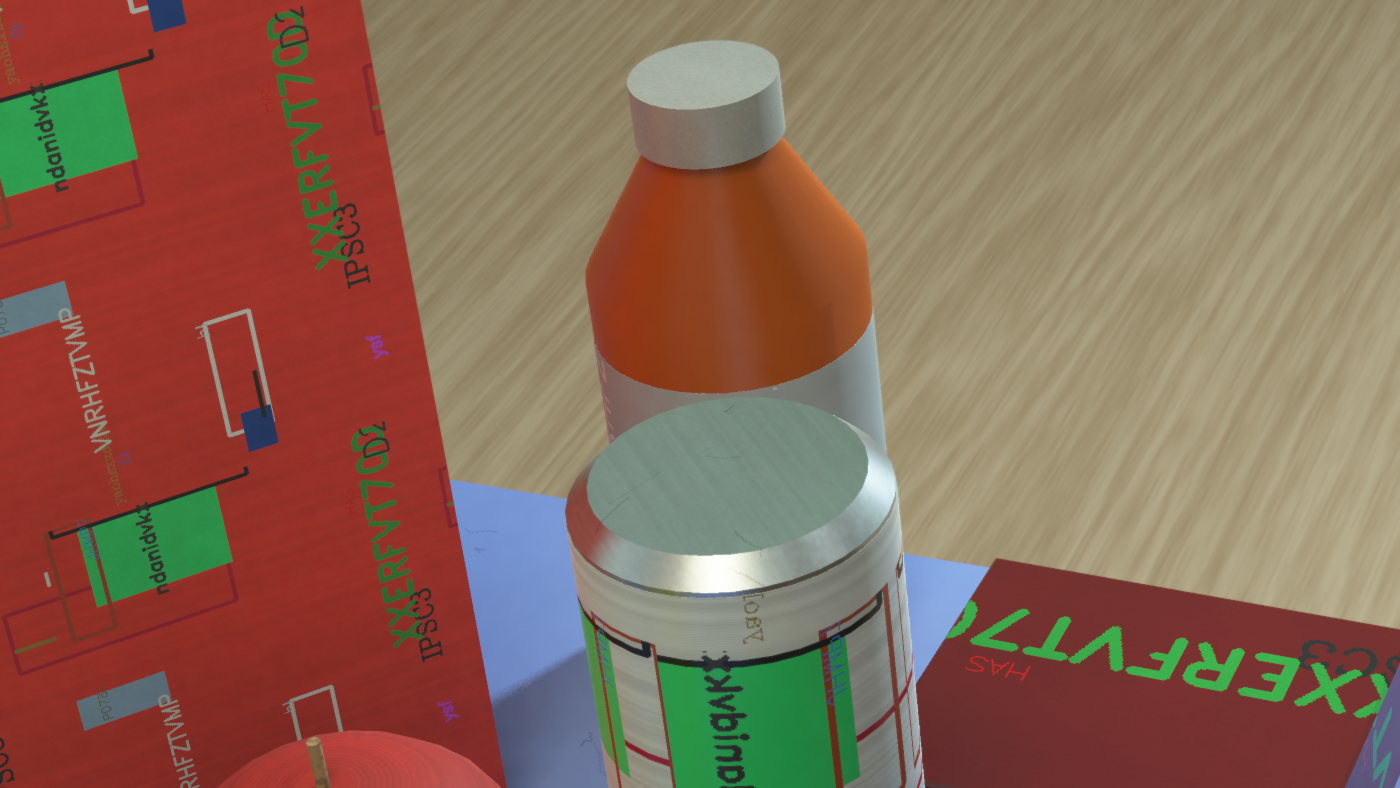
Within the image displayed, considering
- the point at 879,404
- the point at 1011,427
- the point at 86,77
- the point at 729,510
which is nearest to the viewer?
the point at 729,510

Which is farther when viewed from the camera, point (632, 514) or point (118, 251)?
point (118, 251)

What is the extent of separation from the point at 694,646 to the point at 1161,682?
0.504 feet

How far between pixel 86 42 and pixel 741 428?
127 mm

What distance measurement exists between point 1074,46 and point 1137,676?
177.3cm

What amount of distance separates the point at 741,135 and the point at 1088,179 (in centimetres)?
158.4

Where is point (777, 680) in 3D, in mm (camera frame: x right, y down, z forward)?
(12, 44, 473)

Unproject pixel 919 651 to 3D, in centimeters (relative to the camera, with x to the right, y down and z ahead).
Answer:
(4.7, 5.6, 66.0)

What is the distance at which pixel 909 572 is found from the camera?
2.247 ft

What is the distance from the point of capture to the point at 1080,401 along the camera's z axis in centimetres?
190.6

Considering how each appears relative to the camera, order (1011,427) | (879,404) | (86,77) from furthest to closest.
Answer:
(1011,427) > (879,404) > (86,77)

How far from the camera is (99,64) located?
510mm

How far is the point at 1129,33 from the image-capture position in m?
2.336

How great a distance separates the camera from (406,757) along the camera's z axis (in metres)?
0.542

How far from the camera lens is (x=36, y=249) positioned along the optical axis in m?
0.521

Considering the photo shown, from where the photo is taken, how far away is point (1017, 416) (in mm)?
1900

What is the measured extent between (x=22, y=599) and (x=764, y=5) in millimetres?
1941

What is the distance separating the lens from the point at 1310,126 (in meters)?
2.177

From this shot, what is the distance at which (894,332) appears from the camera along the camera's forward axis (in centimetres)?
200.1

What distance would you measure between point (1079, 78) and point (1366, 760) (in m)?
1.739

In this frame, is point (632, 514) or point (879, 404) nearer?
point (632, 514)

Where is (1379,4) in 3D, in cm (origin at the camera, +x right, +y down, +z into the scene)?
(51.9, -29.8, 233.0)

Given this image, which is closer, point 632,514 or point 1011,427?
point 632,514
